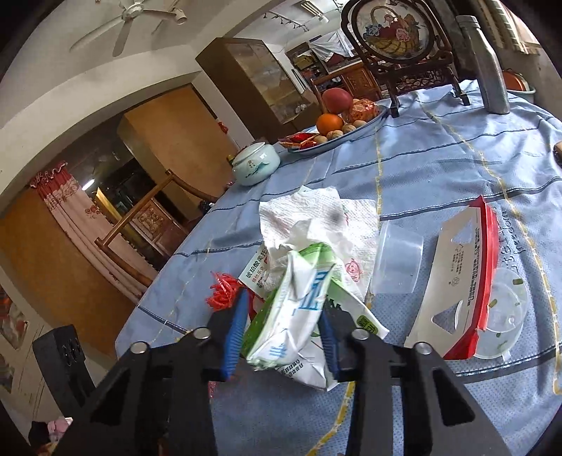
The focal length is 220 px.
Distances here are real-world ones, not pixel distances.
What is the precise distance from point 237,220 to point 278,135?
2186mm

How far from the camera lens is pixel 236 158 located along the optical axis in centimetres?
55.1

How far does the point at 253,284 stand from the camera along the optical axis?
0.160 meters

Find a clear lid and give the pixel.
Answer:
[502,316]

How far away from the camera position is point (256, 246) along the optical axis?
31.3 cm

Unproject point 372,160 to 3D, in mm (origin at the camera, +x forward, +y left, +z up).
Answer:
(314, -147, 127)

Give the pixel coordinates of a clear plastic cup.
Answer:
(397,259)

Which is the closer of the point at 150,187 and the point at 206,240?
the point at 206,240

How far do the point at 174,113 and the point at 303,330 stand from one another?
255.1cm

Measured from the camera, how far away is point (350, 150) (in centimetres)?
39.2

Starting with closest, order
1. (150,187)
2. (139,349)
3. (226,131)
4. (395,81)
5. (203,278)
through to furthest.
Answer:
(139,349)
(203,278)
(395,81)
(226,131)
(150,187)

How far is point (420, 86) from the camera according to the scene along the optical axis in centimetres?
36.5

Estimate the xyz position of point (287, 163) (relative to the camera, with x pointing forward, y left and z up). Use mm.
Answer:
(549, -14, 200)

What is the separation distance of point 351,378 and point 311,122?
2.882m

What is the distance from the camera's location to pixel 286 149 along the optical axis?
2.045ft

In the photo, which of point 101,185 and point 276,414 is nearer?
point 276,414

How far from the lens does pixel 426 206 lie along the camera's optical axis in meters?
0.187

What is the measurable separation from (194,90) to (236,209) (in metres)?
2.602

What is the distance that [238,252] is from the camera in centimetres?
33.0
